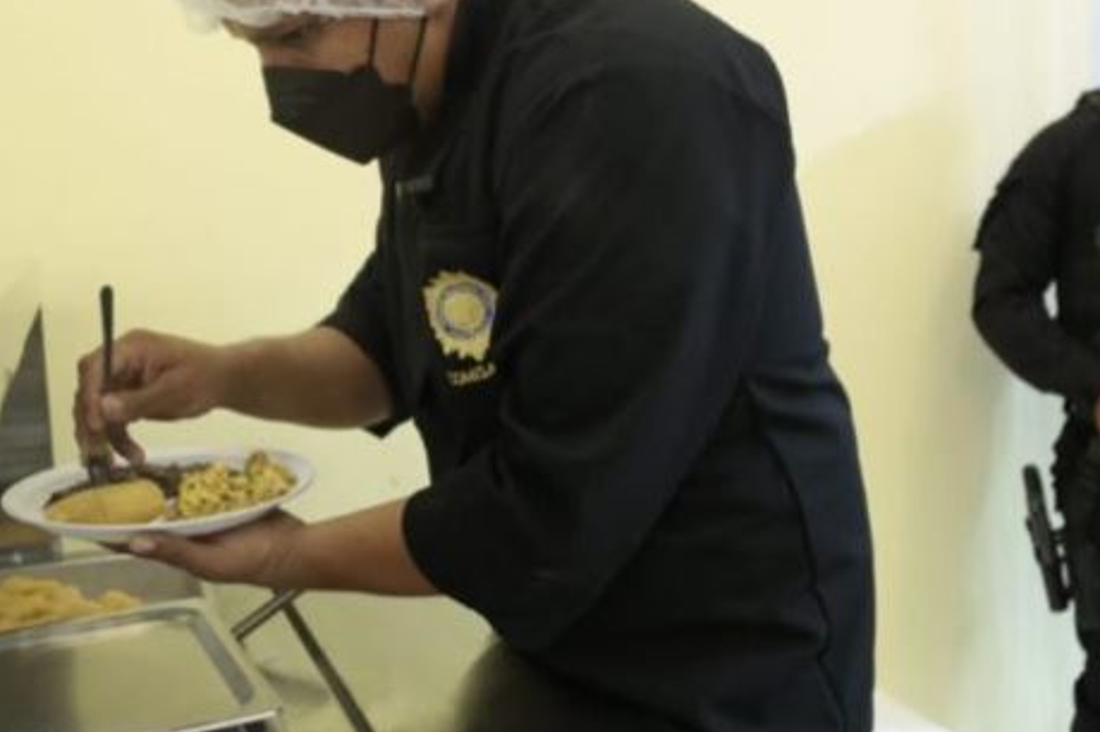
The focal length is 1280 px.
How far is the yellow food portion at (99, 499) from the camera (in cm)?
98.6
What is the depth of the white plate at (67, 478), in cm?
102.2
